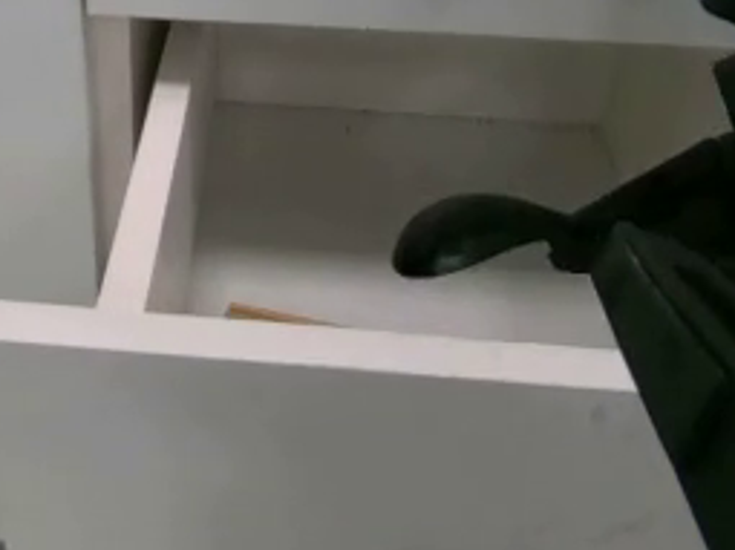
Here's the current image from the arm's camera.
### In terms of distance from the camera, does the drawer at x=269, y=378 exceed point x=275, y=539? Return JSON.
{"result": false}

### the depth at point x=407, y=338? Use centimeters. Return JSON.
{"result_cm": 28.5}

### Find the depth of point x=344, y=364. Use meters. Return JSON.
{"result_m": 0.275}

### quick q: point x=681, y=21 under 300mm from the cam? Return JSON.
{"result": false}

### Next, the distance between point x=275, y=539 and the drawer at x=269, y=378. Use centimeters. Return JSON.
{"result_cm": 7.6}

